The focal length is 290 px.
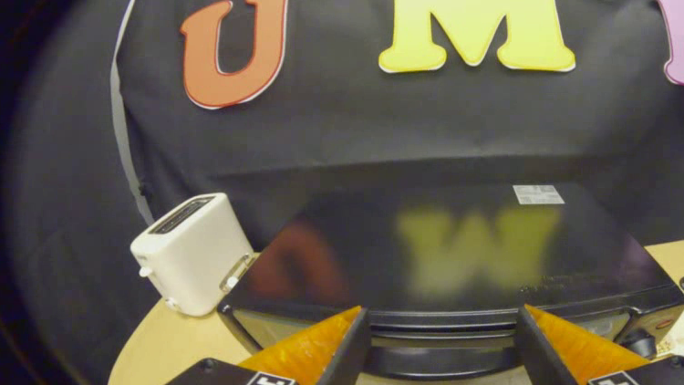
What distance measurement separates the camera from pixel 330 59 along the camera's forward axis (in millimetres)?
480

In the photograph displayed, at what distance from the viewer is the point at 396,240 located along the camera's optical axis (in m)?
0.231

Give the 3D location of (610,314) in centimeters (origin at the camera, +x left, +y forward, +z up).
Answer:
(-14.2, 9.8, -8.2)

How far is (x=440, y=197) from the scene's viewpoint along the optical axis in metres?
0.292

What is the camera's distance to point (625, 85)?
0.311m

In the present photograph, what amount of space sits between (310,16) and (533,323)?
0.592 metres

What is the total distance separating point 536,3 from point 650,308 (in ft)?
1.827

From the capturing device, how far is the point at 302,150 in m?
0.554

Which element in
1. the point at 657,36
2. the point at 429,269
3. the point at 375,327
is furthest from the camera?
the point at 657,36

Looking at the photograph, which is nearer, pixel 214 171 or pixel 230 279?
pixel 230 279

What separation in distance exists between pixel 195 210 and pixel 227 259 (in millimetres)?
116

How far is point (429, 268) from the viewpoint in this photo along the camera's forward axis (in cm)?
18.7

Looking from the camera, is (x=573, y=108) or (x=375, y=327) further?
(x=573, y=108)

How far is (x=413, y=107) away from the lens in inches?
18.62

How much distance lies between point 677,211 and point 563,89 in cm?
47.5

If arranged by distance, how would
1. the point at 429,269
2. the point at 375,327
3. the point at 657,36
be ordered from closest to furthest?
the point at 375,327 → the point at 429,269 → the point at 657,36

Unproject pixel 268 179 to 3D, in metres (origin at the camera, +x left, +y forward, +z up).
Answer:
(0.154, 0.594, 0.031)

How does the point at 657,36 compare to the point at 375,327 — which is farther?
the point at 657,36

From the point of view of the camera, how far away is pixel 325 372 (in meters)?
0.088

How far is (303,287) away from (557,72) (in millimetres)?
526

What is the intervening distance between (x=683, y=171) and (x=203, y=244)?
0.993m

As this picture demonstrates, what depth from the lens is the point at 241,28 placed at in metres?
0.490

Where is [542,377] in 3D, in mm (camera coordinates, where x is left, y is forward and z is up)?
(-67, 70, -83)
